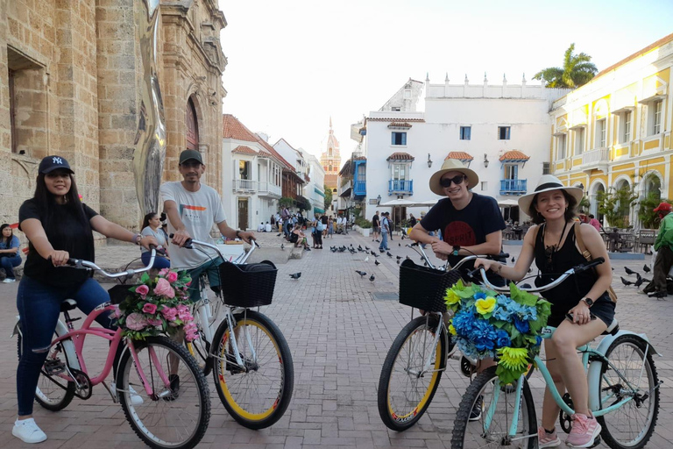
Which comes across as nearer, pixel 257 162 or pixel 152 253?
pixel 152 253

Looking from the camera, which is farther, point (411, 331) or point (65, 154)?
point (65, 154)

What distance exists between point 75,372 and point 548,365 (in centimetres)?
319

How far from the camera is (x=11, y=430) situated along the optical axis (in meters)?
3.09

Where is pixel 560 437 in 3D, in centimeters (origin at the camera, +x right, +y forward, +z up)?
(160, 316, -152)

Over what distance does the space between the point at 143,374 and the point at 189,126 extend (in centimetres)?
1856

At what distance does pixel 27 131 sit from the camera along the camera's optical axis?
36.8ft

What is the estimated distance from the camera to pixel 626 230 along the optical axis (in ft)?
65.8

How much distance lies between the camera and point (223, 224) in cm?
404

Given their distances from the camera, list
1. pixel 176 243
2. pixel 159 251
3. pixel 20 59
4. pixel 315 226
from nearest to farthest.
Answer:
pixel 176 243, pixel 159 251, pixel 20 59, pixel 315 226

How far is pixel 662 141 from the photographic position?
920 inches

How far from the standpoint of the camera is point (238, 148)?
4109 cm

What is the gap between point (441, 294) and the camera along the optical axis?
281 centimetres

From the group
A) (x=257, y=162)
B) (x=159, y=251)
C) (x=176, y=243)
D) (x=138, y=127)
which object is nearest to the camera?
(x=176, y=243)

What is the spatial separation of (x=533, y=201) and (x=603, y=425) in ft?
4.88

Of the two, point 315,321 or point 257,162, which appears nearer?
point 315,321

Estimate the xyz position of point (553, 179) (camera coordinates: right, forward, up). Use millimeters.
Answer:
(1370, 2791, 285)

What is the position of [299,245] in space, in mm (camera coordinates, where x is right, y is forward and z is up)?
(-1624, 19266, -936)

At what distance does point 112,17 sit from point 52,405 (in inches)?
515

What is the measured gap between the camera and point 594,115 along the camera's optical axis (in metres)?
29.7

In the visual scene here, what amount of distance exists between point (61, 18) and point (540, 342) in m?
13.9

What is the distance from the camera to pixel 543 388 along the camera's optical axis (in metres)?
3.94

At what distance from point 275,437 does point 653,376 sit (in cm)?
259
